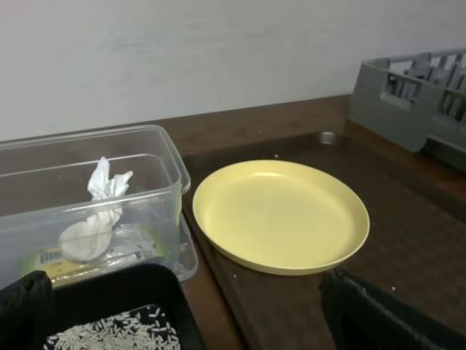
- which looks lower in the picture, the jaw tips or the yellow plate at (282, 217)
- The jaw tips
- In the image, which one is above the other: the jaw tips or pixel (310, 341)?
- The jaw tips
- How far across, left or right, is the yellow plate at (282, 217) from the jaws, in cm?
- 10.9cm right
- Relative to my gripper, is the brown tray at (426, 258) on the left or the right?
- Right
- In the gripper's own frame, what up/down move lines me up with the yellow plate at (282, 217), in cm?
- 13.0cm down
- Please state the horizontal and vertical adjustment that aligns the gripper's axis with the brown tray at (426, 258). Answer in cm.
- 23.2cm right, 13.5cm down
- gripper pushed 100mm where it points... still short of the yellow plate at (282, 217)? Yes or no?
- Yes
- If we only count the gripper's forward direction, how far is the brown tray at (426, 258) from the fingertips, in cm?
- Roughly 16.8cm
